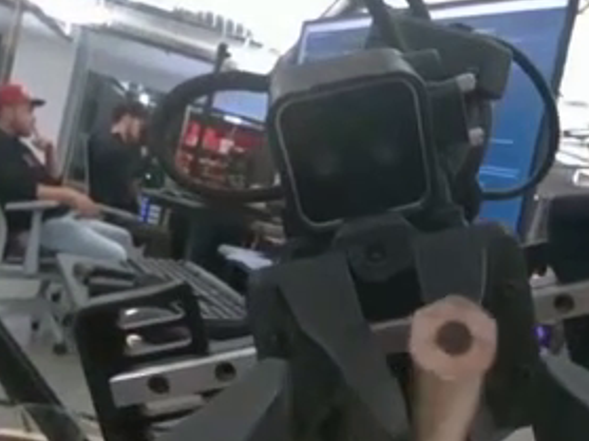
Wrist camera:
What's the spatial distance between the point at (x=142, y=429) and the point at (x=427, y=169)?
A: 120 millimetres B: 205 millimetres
A

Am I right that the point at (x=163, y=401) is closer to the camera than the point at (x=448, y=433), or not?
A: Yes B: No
B

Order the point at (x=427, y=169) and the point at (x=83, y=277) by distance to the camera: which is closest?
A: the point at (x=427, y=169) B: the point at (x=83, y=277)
A

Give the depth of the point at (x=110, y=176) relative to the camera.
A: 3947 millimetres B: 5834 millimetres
A

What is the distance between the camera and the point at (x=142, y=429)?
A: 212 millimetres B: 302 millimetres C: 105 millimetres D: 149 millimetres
A

